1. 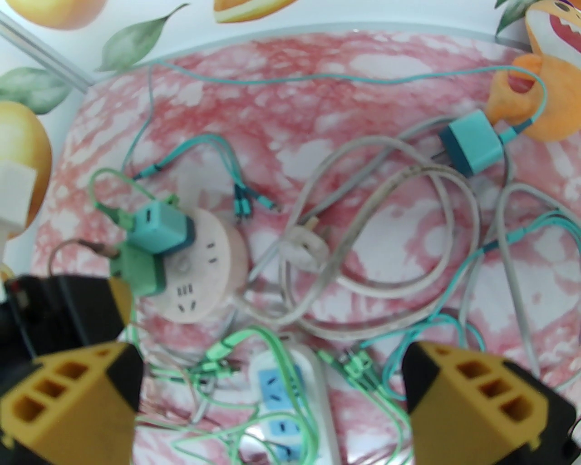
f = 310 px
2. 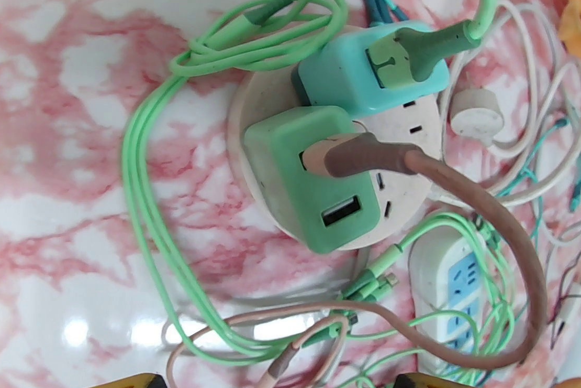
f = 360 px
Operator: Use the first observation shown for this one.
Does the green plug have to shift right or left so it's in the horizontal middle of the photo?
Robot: right
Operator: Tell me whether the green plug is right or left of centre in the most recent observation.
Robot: right
